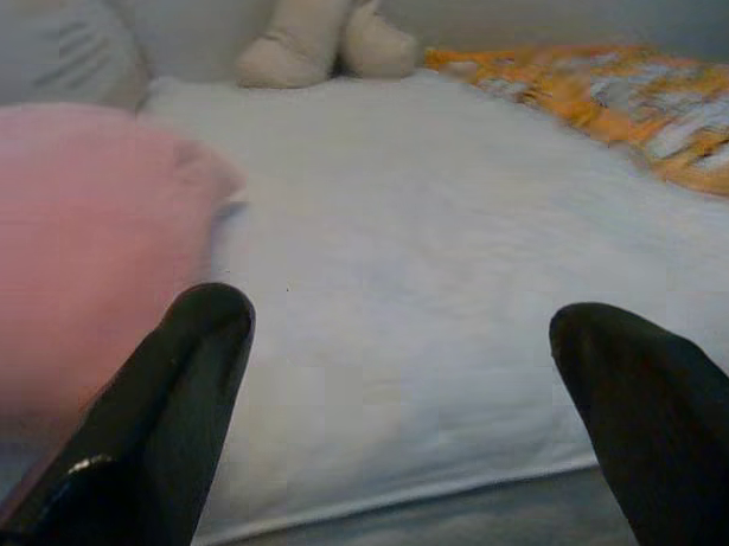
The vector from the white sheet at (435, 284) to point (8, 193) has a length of 35 cm.
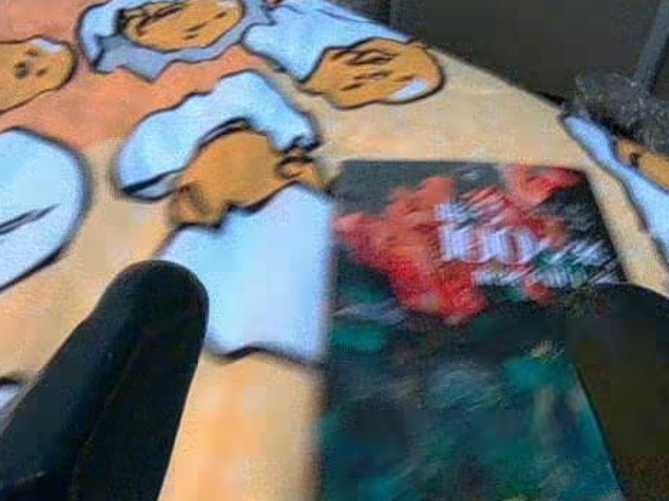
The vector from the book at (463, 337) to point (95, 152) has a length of 24 cm.
